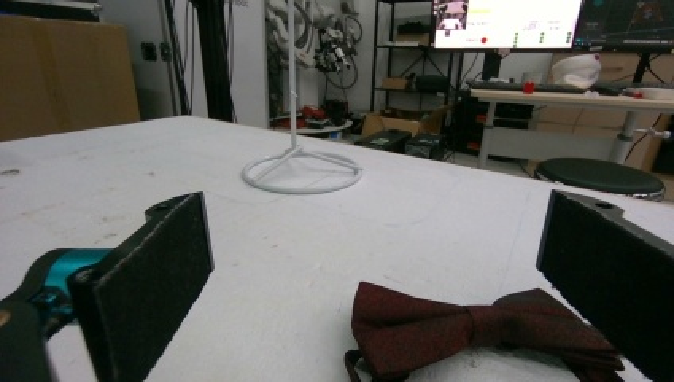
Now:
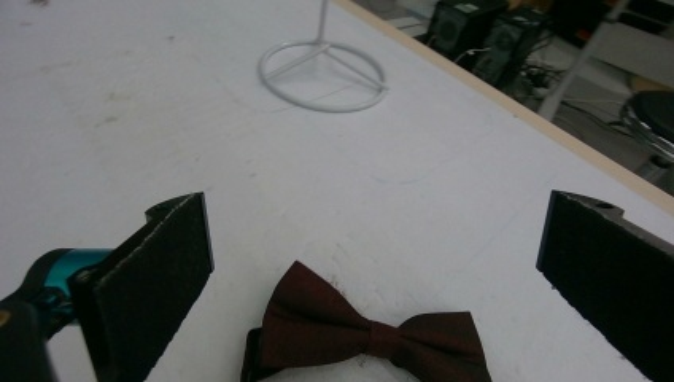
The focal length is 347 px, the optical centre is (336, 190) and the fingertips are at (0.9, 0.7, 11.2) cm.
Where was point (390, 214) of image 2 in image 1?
[417, 245]
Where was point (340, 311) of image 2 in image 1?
[429, 305]
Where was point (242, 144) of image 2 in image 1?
[252, 227]
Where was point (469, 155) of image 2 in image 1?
[454, 196]
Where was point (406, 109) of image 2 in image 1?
[384, 179]
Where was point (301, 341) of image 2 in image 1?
[407, 340]
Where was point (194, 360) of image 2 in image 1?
out of view
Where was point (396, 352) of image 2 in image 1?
[503, 326]
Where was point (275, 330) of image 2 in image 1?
[376, 337]
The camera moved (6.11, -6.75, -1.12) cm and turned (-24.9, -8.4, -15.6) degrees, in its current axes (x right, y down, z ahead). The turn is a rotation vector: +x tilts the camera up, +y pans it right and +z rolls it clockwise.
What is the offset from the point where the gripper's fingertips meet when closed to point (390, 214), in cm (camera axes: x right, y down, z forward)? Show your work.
Same point in image 1: (417, 245)
Lens distortion: small
Corrected for the turn = (417, 245) rotated by (24.9, 8.4, 15.6) degrees = (477, 121)
Disparity in y = 121 − 214 = -93 px
Pixels from centre = 121 − 190 = -69 px
Depth = (focal length × move down − pixels from centre × move ahead) / disparity = (347 × (-6.75) − (-69) × (-1.12)) / (-93) = (-2342.25 − 77.28) / (-93) = -2419.53 / (-93) = 26.0 cm
Right of the camera = (x − centre x) × depth / focal length = (390 − 336) × 26.0 / 347 = 4.0 cm
Down from the camera = (y − centre y) × depth / focal length = (214 − 190) × 26.0 / 347 = 1.8 cm
Offset = (right, down, depth) − fingertips = (4.0, 1.8, 26.0) − (0.9, 0.7, 11.2) = (3.1, 1.1, 14.8) cm
Between the fingers? no
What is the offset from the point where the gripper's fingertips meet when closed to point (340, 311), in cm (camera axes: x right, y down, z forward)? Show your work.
Same point in image 1: (429, 305)
Lens distortion: small
Corrected for the turn = (429, 305) rotated by (24.9, 8.4, 15.6) degrees = (464, 180)
Disparity in y = 180 − 311 = -131 px
Pixels from centre = 180 − 190 = -10 px
Depth = (focal length × move down − pixels from centre × move ahead) / disparity = (347 × (-6.75) − (-10) × (-1.12)) / (-131) = (-2342.25 − 11.2) / (-131) = -2353.45 / (-131) = 18.0 cm
Right of the camera = (x − centre x) × depth / focal length = (340 − 336) × 18.0 / 347 = 0.2 cm
Down from the camera = (y − centre y) × depth / focal length = (311 − 190) × 18.0 / 347 = 6.3 cm
Offset = (right, down, depth) − fingertips = (0.2, 6.3, 18.0) − (0.9, 0.7, 11.2) = (-0.7, 5.6, 6.8) cm
Between the fingers? no
